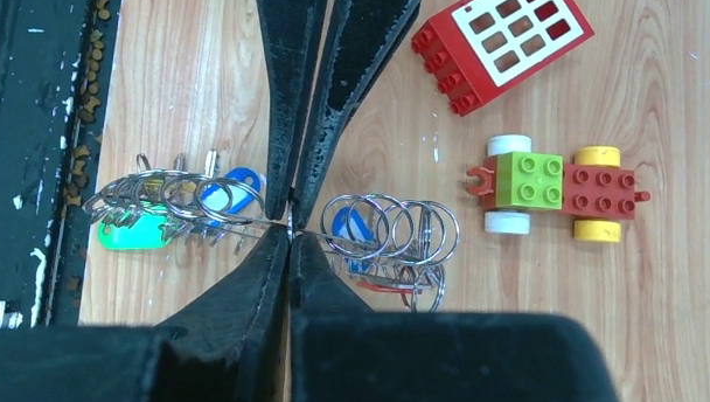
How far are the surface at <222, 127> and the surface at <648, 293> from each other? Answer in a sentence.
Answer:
From the surface at <222, 127> to the surface at <648, 293> it is 311 millimetres.
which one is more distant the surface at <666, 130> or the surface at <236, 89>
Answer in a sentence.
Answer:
Looking at the surface at <666, 130> and the surface at <236, 89>, the one further back is the surface at <666, 130>.
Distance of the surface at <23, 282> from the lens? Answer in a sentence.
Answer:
From where the picture was taken, the surface at <23, 282> is about 274 millimetres away.
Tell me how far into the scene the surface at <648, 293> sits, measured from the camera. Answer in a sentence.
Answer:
The distance from the camera to the surface at <648, 293> is 366 millimetres.
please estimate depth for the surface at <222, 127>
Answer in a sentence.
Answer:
From where the picture was taken, the surface at <222, 127> is about 306 millimetres away.
